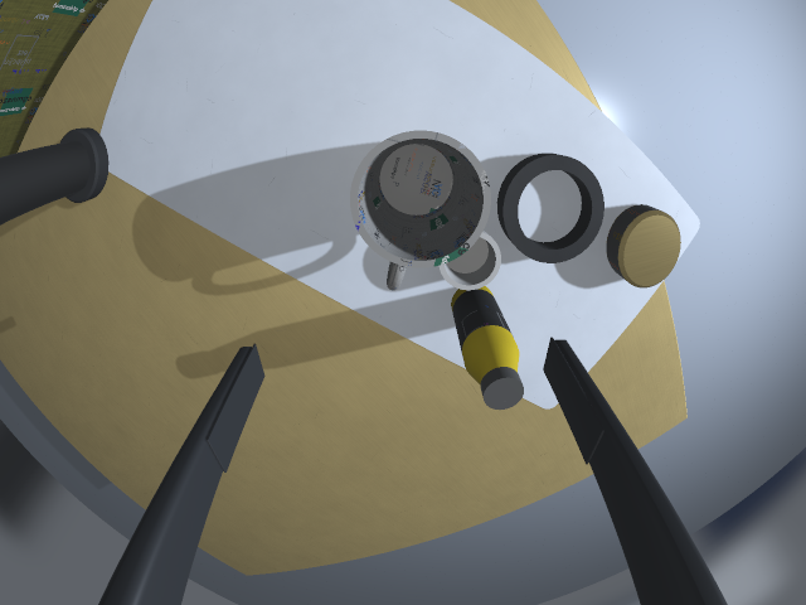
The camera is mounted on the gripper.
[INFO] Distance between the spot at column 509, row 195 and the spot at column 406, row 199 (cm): 9.4 cm
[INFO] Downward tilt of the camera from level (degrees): 64 deg
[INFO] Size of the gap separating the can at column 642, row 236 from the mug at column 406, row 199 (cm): 16.4 cm
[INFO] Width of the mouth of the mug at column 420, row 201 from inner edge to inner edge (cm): 7.9 cm
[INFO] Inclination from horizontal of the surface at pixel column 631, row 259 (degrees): 0 deg
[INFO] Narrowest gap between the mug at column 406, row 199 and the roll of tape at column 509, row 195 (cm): 3.8 cm
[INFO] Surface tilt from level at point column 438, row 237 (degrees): 88 deg
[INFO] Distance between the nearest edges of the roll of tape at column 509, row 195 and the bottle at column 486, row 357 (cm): 5.2 cm
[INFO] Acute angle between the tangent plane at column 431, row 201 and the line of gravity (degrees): 90 deg
